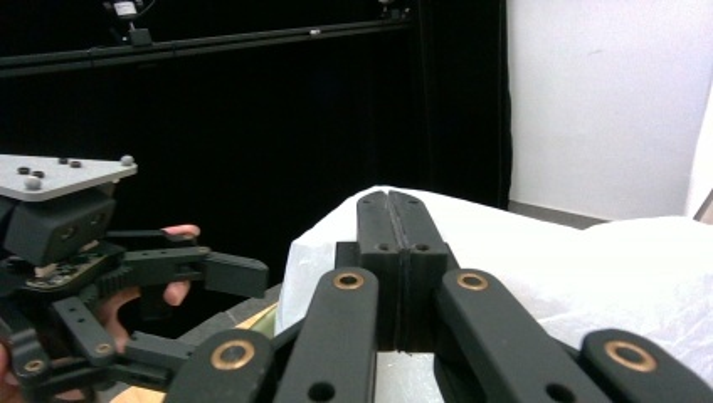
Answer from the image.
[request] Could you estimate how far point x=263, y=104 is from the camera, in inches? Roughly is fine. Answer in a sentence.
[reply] The z-distance from the camera to point x=263, y=104 is 47 in.
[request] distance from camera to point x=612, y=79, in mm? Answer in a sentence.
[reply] The range from the camera to point x=612, y=79 is 1511 mm.
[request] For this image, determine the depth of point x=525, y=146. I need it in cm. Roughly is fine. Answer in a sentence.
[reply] Point x=525, y=146 is at a depth of 189 cm.
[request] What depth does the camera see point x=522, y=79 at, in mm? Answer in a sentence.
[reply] The estimated depth of point x=522, y=79 from the camera is 1794 mm.
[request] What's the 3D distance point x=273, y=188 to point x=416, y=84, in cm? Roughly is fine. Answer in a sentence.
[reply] A string stretched from point x=273, y=188 to point x=416, y=84 would measure 75 cm.
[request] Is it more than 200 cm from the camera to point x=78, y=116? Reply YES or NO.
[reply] NO
